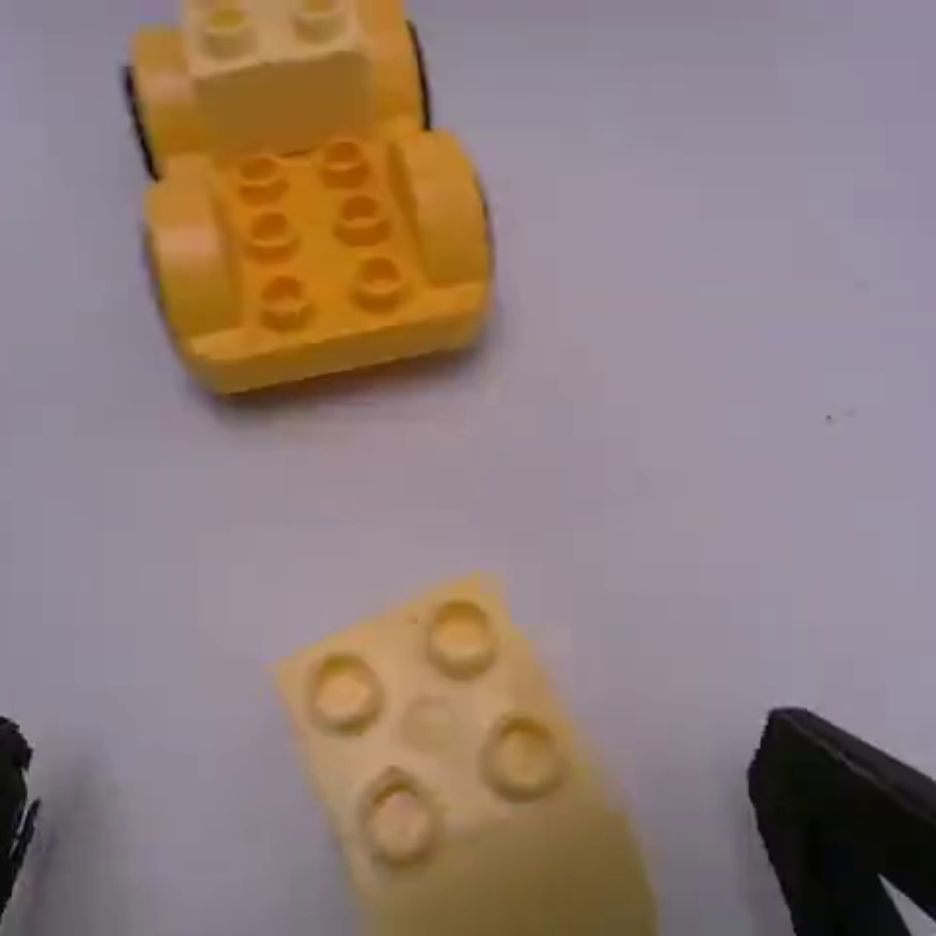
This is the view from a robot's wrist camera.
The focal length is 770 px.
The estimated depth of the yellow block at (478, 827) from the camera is 9 centimetres.
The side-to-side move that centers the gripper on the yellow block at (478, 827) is 1 centimetre to the right.
